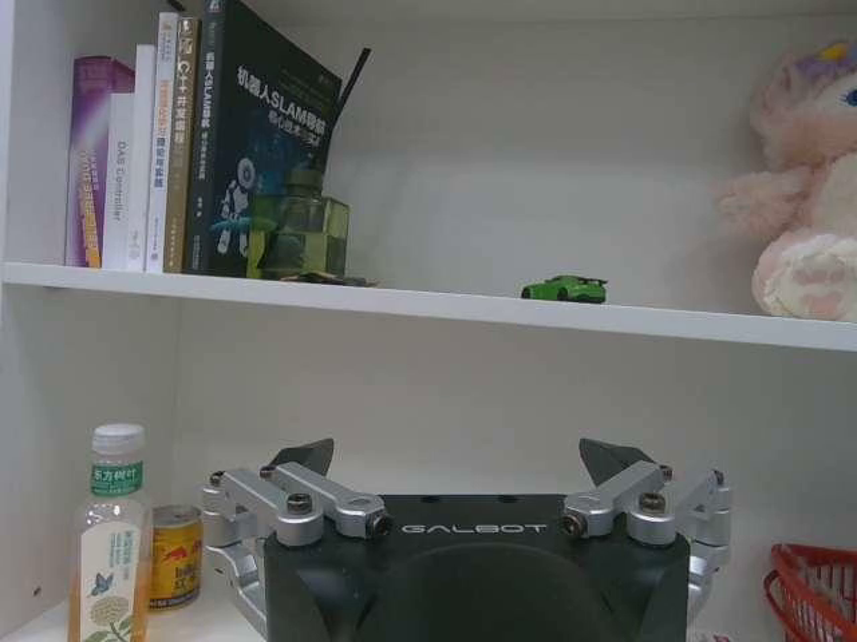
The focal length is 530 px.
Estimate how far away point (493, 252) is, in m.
0.606
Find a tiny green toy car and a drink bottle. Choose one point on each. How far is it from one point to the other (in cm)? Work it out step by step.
Tiny green toy car: pixel (563, 286), depth ≈ 42.1 cm
Drink bottle: pixel (111, 537), depth ≈ 45.1 cm
Difference across the image ≈ 43.7 cm
Depth difference = 45.1 - 42.1 = 3.0 cm
Total distance = √(difference across the image² + depth difference²) = √(43.7² + 3.0²) = 43.8 cm
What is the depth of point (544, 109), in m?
0.590
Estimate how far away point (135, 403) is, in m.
0.624
